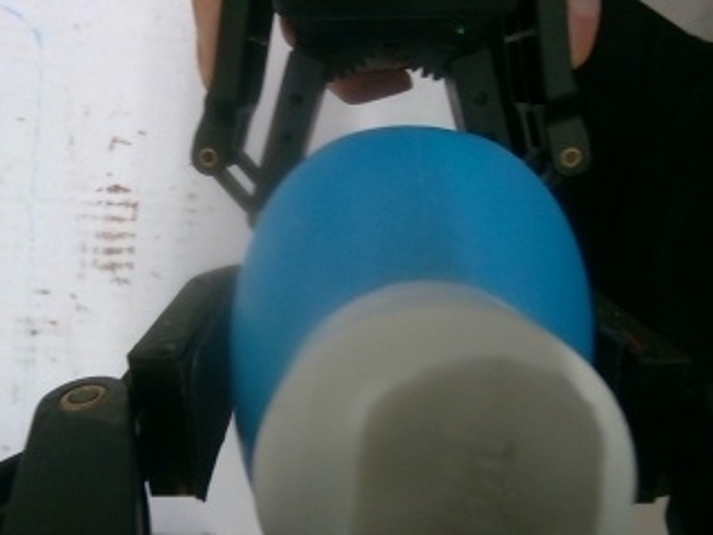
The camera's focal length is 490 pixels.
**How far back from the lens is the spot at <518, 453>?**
0.069 m

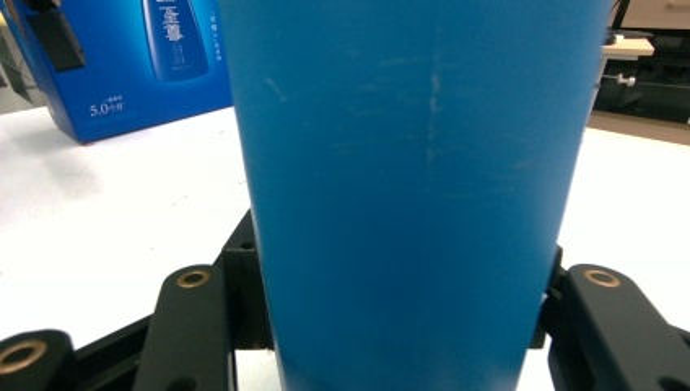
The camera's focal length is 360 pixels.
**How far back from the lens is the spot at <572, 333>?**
0.069 m

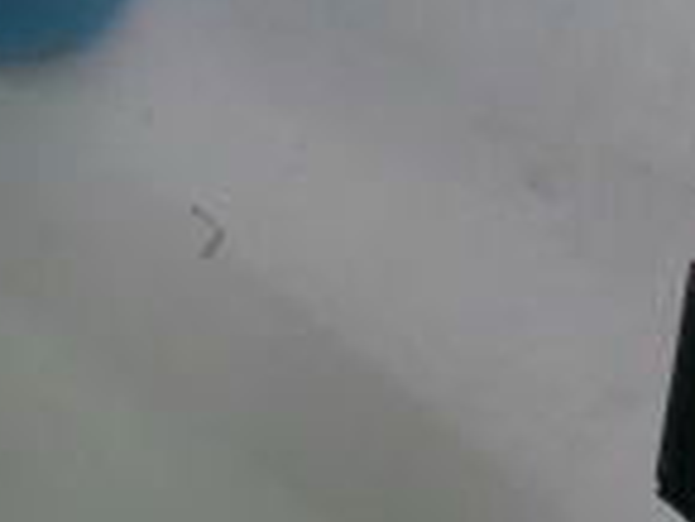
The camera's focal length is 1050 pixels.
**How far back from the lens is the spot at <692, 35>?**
0.177 m

